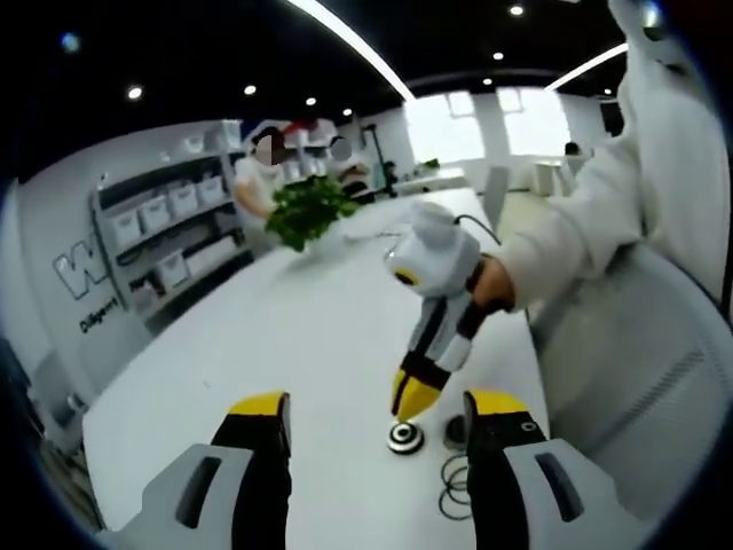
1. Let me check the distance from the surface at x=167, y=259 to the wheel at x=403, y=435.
7.8 feet
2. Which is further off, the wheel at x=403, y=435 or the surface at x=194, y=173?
the surface at x=194, y=173
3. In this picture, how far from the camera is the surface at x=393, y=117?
14.8 feet
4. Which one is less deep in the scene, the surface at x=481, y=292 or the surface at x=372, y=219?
the surface at x=481, y=292
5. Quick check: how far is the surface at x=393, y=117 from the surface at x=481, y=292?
18.5 feet
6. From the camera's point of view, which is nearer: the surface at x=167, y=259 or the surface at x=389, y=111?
the surface at x=167, y=259
